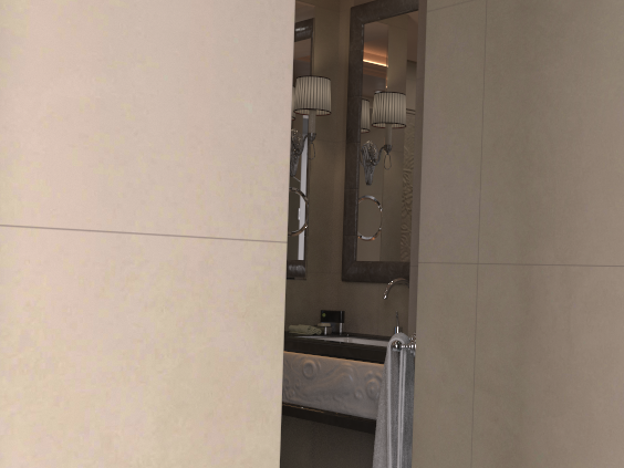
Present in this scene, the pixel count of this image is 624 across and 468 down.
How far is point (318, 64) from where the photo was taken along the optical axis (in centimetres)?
478

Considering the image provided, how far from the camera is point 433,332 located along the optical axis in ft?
7.90

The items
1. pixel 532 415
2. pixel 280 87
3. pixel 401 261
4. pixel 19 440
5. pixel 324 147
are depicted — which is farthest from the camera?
pixel 324 147

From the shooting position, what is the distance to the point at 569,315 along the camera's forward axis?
2084mm

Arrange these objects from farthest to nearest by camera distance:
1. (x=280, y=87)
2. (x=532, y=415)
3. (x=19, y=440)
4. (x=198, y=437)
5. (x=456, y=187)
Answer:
(x=456, y=187), (x=532, y=415), (x=280, y=87), (x=198, y=437), (x=19, y=440)

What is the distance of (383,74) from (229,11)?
3.45 m

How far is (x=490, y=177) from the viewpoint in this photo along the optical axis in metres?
2.29

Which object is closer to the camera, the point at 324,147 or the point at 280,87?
the point at 280,87

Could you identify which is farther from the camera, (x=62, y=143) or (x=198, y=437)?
(x=198, y=437)

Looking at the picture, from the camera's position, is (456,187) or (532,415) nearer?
(532,415)

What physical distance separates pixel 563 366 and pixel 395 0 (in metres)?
2.76

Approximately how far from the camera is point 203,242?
1.14m

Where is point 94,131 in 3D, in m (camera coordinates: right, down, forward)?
(-0.23, -0.11, 1.06)

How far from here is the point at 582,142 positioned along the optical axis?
208 cm

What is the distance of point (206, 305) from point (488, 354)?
125 cm

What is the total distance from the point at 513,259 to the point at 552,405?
0.34 m

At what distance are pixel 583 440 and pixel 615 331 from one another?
25 cm

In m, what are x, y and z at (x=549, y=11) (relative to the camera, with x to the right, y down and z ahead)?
(0.53, -0.50, 2.18)

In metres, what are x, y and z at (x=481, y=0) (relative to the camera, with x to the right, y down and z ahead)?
(0.41, -0.56, 2.34)

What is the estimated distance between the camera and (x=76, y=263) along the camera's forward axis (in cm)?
105

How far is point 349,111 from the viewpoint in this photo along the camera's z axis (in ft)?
15.4

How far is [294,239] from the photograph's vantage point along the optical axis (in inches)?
184

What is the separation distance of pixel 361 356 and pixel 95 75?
2820 mm
